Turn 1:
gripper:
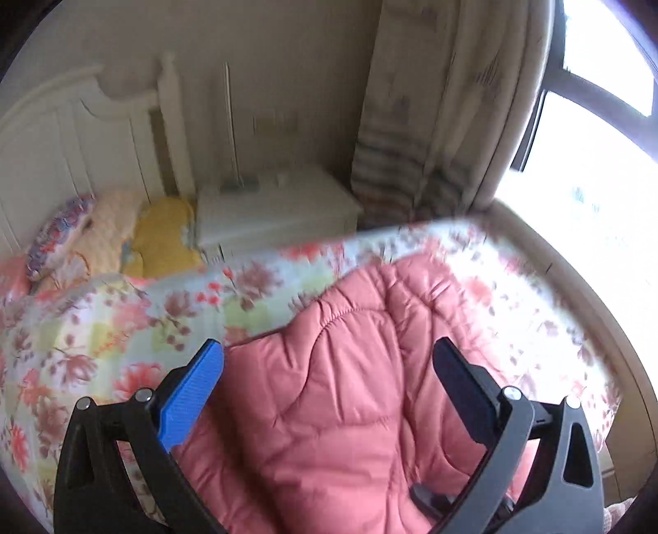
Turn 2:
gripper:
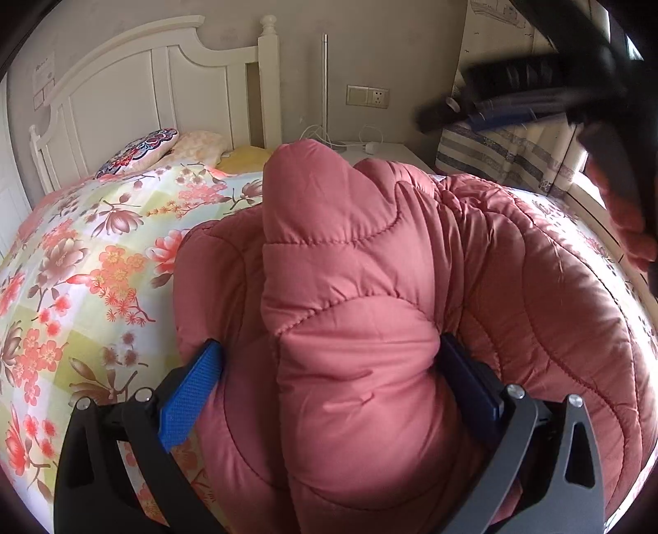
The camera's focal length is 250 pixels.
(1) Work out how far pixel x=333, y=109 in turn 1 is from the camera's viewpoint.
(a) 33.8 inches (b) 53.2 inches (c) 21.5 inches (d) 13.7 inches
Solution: (a)
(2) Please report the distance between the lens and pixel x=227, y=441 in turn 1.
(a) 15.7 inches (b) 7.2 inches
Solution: (b)
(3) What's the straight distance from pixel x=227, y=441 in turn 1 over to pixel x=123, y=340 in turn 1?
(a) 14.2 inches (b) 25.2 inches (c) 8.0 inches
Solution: (c)
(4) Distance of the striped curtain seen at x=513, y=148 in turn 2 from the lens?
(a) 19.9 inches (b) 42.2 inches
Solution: (a)
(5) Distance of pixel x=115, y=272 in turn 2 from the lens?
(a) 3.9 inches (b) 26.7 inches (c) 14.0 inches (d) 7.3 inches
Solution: (d)
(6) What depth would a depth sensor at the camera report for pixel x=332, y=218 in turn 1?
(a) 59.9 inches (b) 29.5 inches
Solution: (b)
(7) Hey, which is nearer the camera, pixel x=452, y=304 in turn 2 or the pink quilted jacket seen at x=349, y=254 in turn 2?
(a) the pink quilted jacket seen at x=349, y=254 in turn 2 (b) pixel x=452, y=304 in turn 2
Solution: (a)
